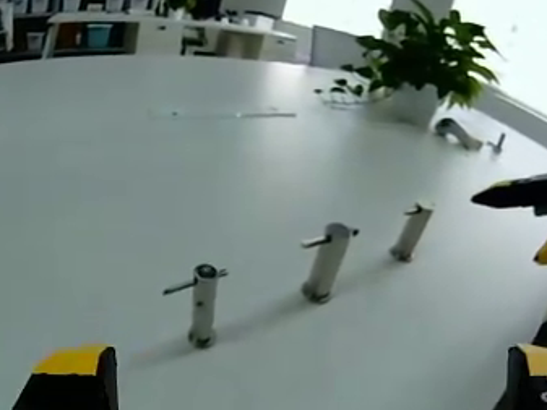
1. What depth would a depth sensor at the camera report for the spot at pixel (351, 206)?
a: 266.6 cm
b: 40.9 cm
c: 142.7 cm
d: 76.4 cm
b
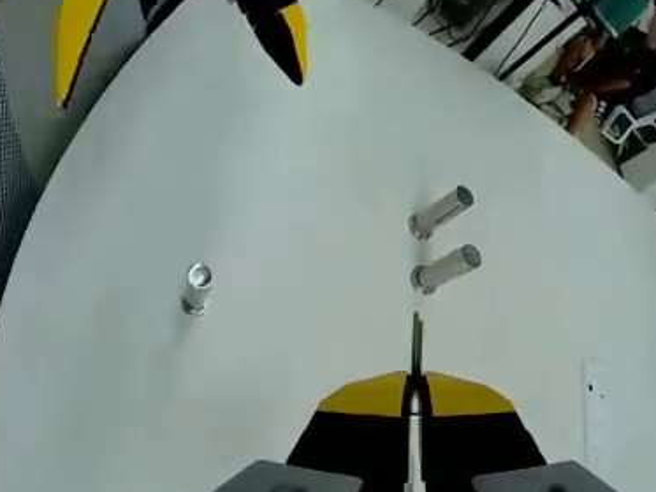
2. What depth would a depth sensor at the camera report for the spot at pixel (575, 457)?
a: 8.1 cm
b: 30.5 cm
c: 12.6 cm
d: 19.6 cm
b
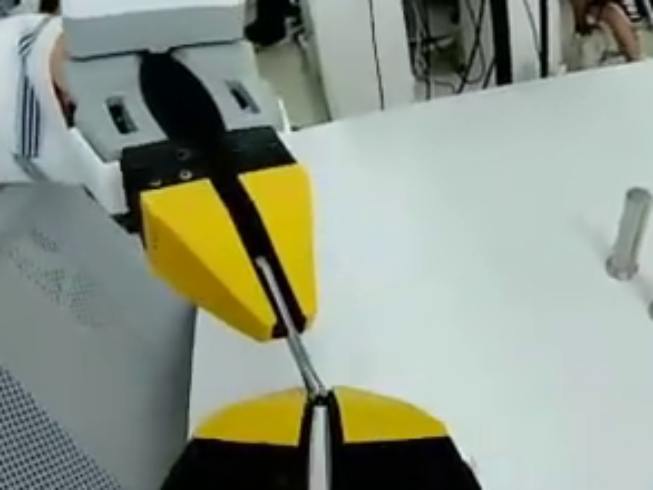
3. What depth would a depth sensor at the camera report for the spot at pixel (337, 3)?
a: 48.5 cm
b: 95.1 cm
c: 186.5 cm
c
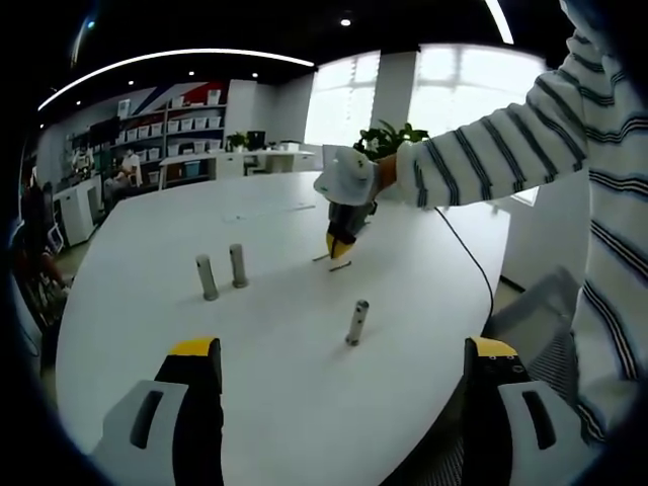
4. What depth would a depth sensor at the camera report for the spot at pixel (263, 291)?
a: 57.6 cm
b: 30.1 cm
b
